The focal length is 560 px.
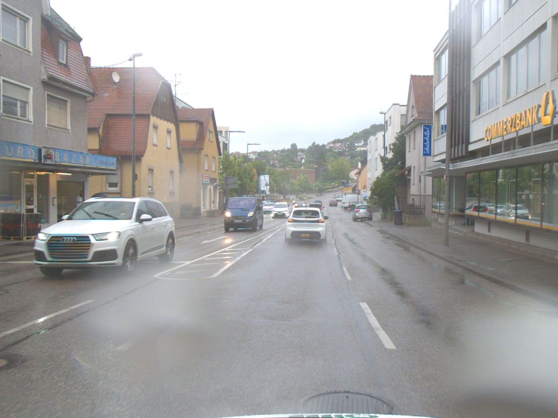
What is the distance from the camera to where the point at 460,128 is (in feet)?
93.6

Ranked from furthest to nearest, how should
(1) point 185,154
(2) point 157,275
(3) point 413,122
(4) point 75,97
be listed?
(1) point 185,154 → (3) point 413,122 → (4) point 75,97 → (2) point 157,275

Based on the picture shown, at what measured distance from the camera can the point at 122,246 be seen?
12.5 m

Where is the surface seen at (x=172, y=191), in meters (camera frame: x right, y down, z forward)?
(-8.41, -1.35, 45.02)

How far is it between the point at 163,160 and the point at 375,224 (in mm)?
16905

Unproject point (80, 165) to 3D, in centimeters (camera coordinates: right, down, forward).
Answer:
(-889, -186, 2559)

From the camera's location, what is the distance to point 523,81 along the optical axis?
1948cm

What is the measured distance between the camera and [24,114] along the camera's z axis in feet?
83.3

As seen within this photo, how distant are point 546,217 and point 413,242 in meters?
7.15

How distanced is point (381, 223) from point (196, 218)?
17029mm

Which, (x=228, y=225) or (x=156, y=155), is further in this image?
(x=156, y=155)

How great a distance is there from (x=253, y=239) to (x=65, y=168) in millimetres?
8577

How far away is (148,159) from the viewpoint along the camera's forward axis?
3901cm

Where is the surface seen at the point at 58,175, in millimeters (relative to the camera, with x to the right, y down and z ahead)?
(-9764, -1438, 25402)

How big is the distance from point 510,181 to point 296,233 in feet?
28.0

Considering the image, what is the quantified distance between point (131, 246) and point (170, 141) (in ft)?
105

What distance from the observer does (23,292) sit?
1056 cm

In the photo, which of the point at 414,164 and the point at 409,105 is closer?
the point at 414,164

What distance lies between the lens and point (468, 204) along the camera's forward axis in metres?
27.0

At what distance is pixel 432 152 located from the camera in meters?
36.9

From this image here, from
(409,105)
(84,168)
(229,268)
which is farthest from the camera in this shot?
(409,105)

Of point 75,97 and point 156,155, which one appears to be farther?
point 156,155

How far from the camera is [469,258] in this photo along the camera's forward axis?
1673 centimetres
